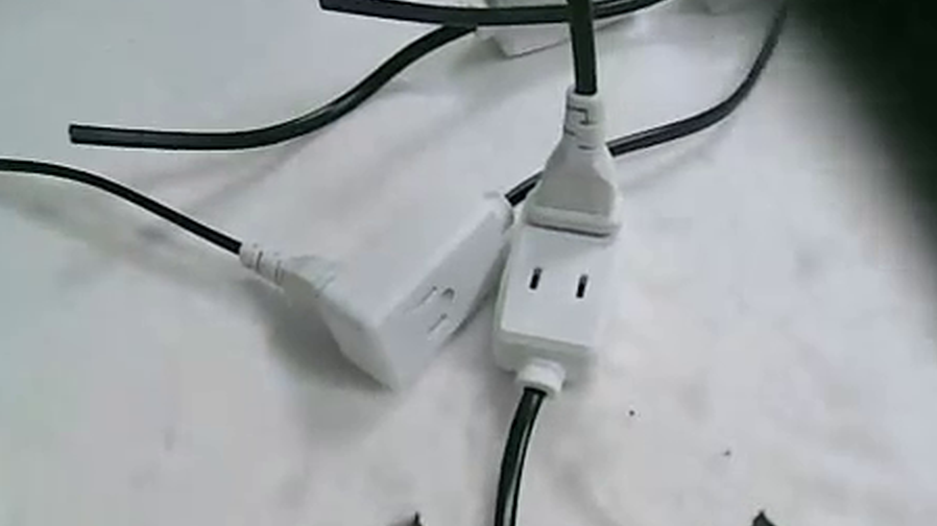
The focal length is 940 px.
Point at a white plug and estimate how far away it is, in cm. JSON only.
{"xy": [391, 305], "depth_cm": 22.4}
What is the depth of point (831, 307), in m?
0.252
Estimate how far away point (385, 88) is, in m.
0.299
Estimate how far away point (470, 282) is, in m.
0.245
